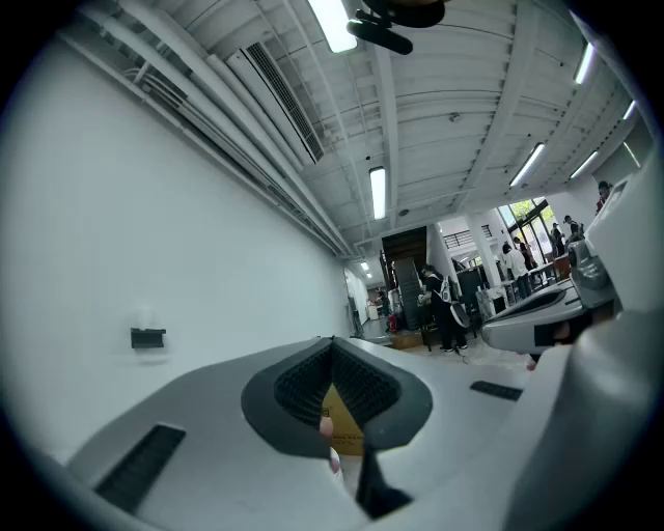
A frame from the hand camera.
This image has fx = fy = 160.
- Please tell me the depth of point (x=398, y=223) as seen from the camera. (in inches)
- Around 138.4in.
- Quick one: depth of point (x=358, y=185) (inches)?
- Around 77.6in.
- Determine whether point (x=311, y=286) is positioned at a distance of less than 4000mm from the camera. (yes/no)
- Yes.
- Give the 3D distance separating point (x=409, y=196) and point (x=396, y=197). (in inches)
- Around 17.9in.
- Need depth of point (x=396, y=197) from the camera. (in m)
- Around 2.454m.
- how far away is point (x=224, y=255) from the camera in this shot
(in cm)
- Around 109.8cm.
